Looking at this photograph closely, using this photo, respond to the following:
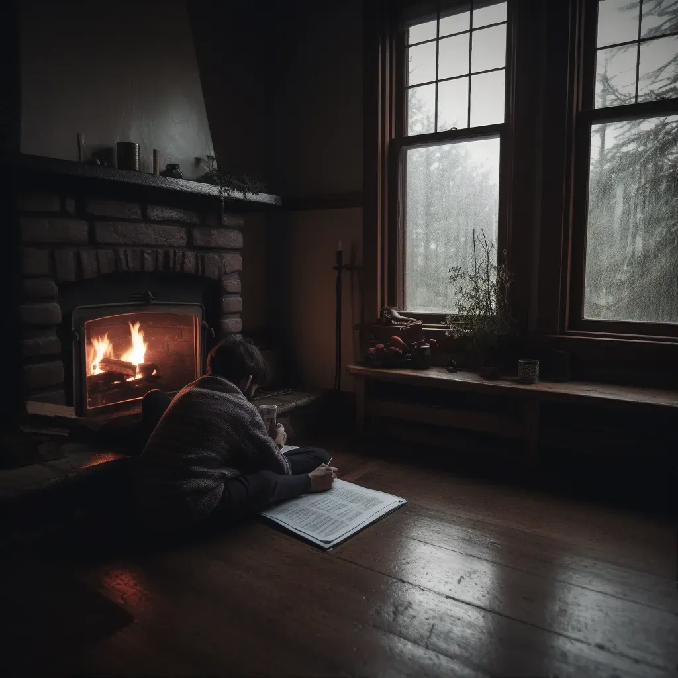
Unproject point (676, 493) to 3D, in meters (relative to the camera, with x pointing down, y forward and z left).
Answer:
(0.74, 2.61, -1.61)

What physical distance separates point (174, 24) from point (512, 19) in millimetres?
1936

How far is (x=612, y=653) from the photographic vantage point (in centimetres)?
152

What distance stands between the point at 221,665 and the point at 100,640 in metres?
0.38

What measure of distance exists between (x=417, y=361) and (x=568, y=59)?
185cm

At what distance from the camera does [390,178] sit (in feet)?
12.1

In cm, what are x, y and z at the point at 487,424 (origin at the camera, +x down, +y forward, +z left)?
(49, 310, -84)

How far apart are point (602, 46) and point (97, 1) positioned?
263 centimetres

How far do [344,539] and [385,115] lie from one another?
8.90ft

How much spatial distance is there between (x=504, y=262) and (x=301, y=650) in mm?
2448

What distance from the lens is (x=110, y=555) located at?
2039 mm

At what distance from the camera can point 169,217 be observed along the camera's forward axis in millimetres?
3047

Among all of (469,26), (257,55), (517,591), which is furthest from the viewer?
(257,55)

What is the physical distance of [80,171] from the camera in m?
2.39

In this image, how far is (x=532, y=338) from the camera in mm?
3180

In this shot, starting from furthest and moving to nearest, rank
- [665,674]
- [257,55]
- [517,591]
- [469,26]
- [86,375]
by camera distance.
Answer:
[257,55]
[469,26]
[86,375]
[517,591]
[665,674]

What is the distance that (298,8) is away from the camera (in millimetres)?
3879

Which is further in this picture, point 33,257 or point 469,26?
point 469,26

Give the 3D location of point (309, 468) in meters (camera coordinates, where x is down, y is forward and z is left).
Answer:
(0.61, 2.60, 0.14)

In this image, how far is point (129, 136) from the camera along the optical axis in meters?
2.82

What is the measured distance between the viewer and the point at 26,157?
2.22 m

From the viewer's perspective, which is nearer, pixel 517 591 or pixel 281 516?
pixel 517 591

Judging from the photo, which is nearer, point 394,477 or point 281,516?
point 281,516
